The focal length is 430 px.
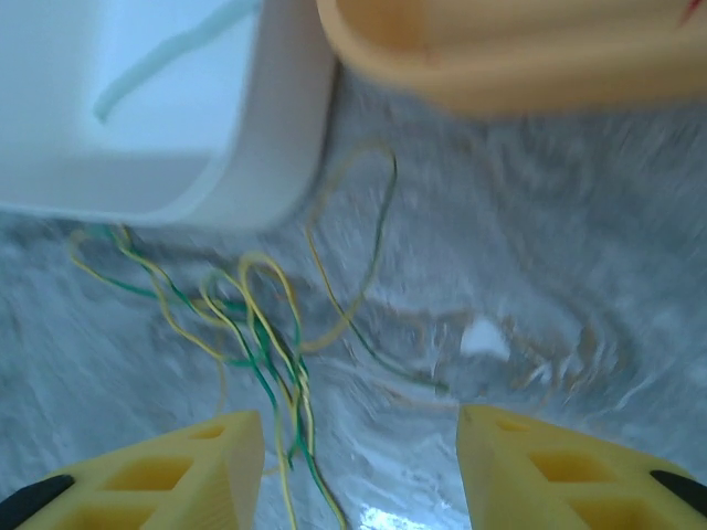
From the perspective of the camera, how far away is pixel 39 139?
0.309 meters

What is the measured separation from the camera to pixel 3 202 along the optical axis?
25.6 cm

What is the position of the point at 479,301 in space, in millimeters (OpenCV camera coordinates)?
(56, 16, 194)

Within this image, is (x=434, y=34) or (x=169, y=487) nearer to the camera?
(x=169, y=487)

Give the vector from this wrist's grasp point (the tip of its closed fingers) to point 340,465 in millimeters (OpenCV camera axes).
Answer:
(-8, 66, 125)

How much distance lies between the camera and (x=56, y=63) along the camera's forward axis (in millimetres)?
318

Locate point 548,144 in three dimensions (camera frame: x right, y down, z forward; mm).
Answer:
(84, -53, 186)

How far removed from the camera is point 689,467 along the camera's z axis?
0.153 meters

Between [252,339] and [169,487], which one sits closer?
[169,487]

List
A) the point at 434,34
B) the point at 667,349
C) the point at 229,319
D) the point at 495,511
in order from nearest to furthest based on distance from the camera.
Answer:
the point at 495,511
the point at 667,349
the point at 434,34
the point at 229,319

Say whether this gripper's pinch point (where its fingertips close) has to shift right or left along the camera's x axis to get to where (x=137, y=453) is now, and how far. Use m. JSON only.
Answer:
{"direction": "left", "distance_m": 0.038}

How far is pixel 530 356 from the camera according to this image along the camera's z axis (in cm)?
18.1

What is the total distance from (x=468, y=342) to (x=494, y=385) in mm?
21

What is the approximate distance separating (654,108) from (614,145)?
19mm

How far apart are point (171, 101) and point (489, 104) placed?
0.762 ft

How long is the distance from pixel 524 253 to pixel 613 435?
0.079 metres

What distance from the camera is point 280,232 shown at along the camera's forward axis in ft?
0.823

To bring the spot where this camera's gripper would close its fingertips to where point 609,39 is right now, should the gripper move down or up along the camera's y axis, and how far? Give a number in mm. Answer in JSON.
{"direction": "up", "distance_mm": 96}

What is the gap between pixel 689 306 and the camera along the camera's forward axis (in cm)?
15.8

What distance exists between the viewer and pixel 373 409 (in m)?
0.213

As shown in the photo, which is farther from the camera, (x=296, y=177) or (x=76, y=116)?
(x=76, y=116)

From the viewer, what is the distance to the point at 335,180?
9.30 inches

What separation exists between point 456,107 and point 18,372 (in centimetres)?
41.8

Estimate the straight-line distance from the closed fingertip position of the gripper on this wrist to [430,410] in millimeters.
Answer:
116

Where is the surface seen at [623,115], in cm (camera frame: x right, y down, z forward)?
(10.9, -6.1, 17.3)

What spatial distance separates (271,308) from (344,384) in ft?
0.204

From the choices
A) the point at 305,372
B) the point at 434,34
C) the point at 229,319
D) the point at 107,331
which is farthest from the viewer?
the point at 107,331
